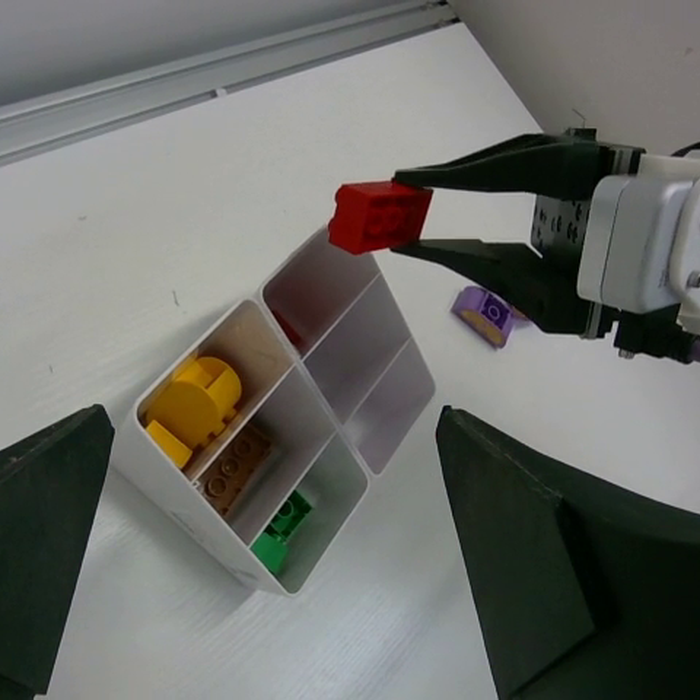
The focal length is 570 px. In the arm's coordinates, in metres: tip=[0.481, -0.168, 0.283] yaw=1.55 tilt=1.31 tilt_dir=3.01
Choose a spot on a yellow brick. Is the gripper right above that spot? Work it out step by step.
Yellow brick: pixel (197, 401)
Going straight down, the gripper lands at: (134, 533)
Offset right in the image ≈ 0.021 m
Offset up in the image ≈ 0.069 m
Image right, in the arm's axes = (cos(yaw), sin(yaw)) = (cos(1.55), sin(1.55)) = (0.021, 1.000)
Image up, in the arm's axes = (-sin(yaw), cos(yaw)) = (-1.000, 0.021)
Move = offset right × image right + offset up × image up = 0.021 × (0.021, 1.000) + 0.069 × (-1.000, 0.021) = (-0.069, 0.022) m
New position = tip + move = (0.481, -0.168) + (-0.069, 0.022) = (0.412, -0.146) m
Distance to move = √((-0.069)² + 0.022²) = 0.072 m
Lined up (within 0.02 m)? 0.072 ≥ 0.02, so no
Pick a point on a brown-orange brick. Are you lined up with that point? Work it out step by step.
Brown-orange brick: pixel (234, 464)
Going straight down, the gripper lands at: (134, 533)
Offset right in the image ≈ 0.060 m
Offset up in the image ≈ 0.046 m
Image right, in the arm's axes = (cos(yaw), sin(yaw)) = (cos(1.55), sin(1.55)) = (0.021, 1.000)
Image up, in the arm's axes = (-sin(yaw), cos(yaw)) = (-1.000, 0.021)
Move = offset right × image right + offset up × image up = 0.060 × (0.021, 1.000) + 0.046 × (-1.000, 0.021) = (-0.045, 0.061) m
New position = tip + move = (0.481, -0.168) + (-0.045, 0.061) = (0.436, -0.107) m
Distance to move = √((-0.045)² + 0.061²) = 0.076 m
Lined up (within 0.02 m)? 0.076 ≥ 0.02, so no
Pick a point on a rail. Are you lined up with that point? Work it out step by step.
Rail: pixel (118, 110)
Going straight down, the gripper lands at: (134, 533)
Offset right in the image ≈ -0.051 m
Offset up in the image ≈ 0.346 m
Image right, in the arm's axes = (cos(yaw), sin(yaw)) = (cos(1.55), sin(1.55)) = (0.021, 1.000)
Image up, in the arm's axes = (-sin(yaw), cos(yaw)) = (-1.000, 0.021)
Move = offset right × image right + offset up × image up = -0.051 × (0.021, 1.000) + 0.346 × (-1.000, 0.021) = (-0.347, -0.044) m
New position = tip + move = (0.481, -0.168) + (-0.347, -0.044) = (0.134, -0.212) m
Distance to move = √((-0.347)² + (-0.044)²) = 0.350 m
Lined up (within 0.02 m)? 0.350 ≥ 0.02, so no
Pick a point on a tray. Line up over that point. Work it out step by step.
Tray: pixel (395, 381)
Going straight down, the gripper lands at: (134, 533)
Offset right in the image ≈ 0.177 m
Offset up in the image ≈ 0.112 m
Image right, in the arm's axes = (cos(yaw), sin(yaw)) = (cos(1.55), sin(1.55)) = (0.021, 1.000)
Image up, in the arm's axes = (-sin(yaw), cos(yaw)) = (-1.000, 0.021)
Move = offset right × image right + offset up × image up = 0.177 × (0.021, 1.000) + 0.112 × (-1.000, 0.021) = (-0.108, 0.179) m
New position = tip + move = (0.481, -0.168) + (-0.108, 0.179) = (0.373, 0.011) m
Distance to move = √((-0.108)² + 0.179²) = 0.209 m
Lined up already (within 0.02 m)? 0.209 ≥ 0.02, so no
